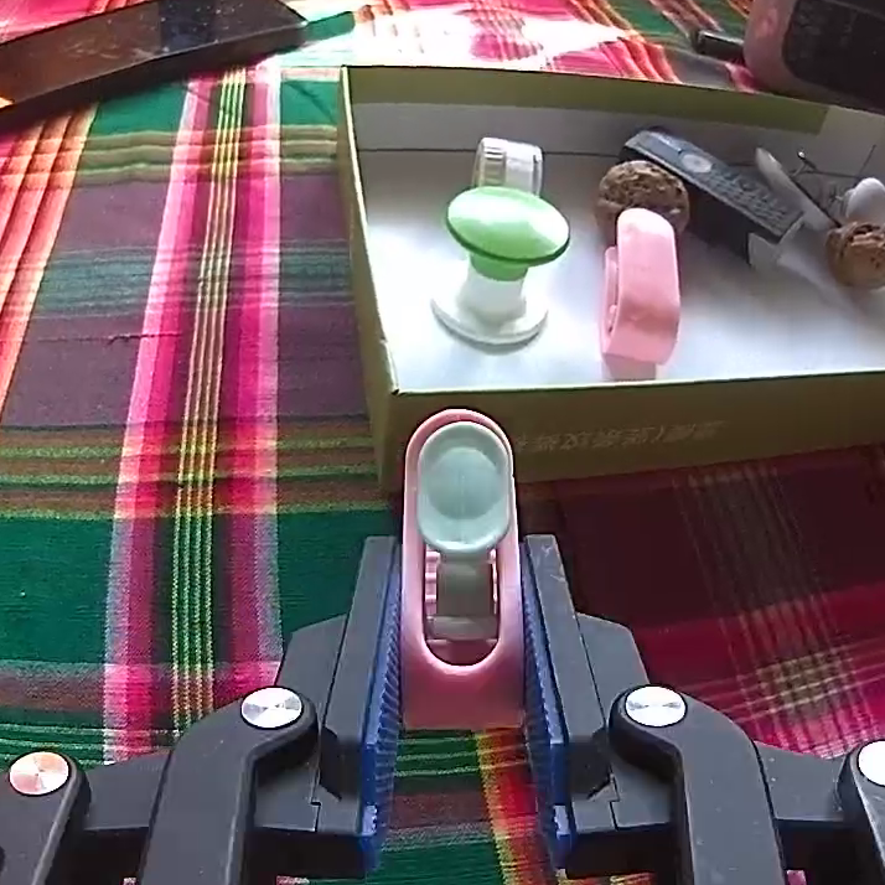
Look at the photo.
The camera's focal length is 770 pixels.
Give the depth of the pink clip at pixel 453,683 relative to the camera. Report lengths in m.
0.099
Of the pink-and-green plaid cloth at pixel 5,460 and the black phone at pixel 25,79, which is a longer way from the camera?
black phone
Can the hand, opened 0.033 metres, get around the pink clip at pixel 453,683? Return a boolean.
True
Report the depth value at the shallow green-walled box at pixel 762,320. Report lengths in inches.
9.4
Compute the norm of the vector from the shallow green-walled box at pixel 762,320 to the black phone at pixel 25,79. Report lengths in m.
0.301
